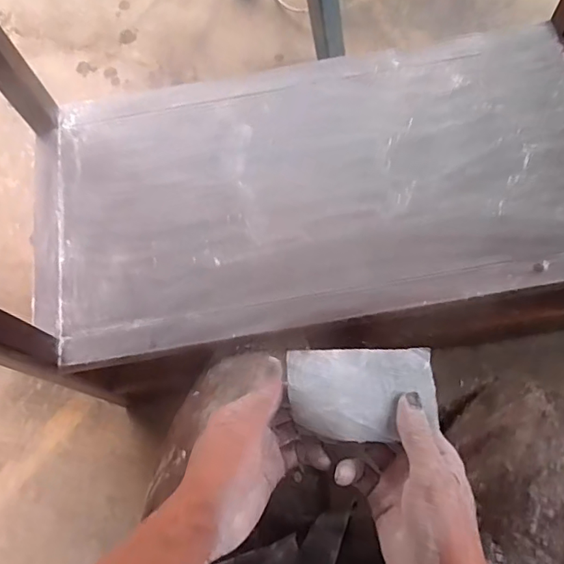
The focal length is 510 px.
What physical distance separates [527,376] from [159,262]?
1.888ft

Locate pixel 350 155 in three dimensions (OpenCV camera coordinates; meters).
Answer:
(0.082, -0.151, 0.609)

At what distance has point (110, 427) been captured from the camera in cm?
78.2

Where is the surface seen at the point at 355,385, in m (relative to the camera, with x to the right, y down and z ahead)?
(0.055, 0.077, 0.377)

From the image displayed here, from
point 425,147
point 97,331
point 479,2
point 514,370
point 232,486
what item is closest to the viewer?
point 232,486

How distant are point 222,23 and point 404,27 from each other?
14.83 inches

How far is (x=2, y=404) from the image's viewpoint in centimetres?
82.2

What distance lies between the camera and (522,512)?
42.5 centimetres

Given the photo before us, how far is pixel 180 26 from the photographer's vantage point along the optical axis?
108.1 centimetres

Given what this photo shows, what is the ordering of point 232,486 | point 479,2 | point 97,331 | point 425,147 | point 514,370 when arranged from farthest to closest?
point 479,2, point 514,370, point 425,147, point 97,331, point 232,486

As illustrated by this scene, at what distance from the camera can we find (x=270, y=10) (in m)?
1.081

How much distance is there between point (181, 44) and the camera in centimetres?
106.1

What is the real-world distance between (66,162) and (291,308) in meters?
0.340

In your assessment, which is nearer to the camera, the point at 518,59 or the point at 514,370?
the point at 518,59

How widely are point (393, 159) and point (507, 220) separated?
0.147 m

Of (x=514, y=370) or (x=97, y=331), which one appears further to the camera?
(x=514, y=370)

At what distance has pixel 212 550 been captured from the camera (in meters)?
0.346

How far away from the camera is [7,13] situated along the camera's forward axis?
1.104 meters

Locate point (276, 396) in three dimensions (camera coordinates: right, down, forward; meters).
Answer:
(-0.004, 0.086, 0.379)

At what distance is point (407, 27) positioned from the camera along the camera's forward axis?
3.413 feet

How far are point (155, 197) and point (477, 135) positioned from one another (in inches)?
15.50

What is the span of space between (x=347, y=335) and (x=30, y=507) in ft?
1.905
